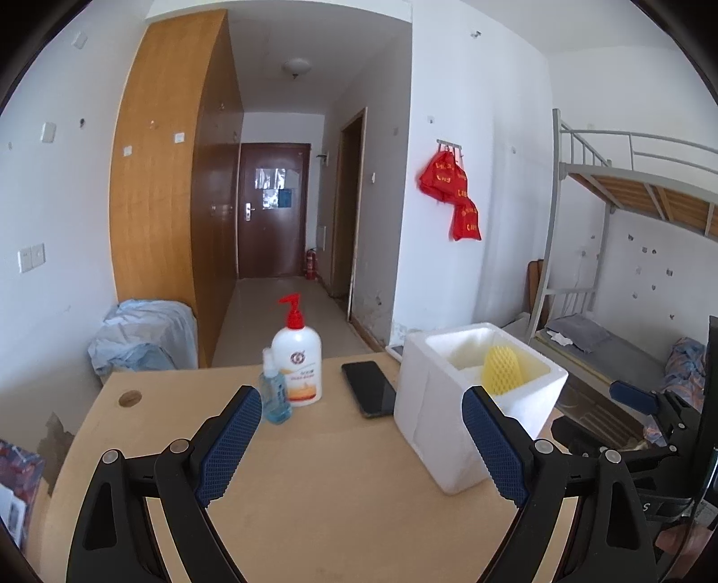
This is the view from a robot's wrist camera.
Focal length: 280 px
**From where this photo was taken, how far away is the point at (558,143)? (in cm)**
102.0 cm

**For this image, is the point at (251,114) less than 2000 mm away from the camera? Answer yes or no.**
no

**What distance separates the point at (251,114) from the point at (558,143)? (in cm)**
378.0 cm

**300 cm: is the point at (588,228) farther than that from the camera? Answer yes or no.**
no

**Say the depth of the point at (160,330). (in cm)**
110.6 cm

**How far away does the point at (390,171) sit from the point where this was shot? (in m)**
1.677 m

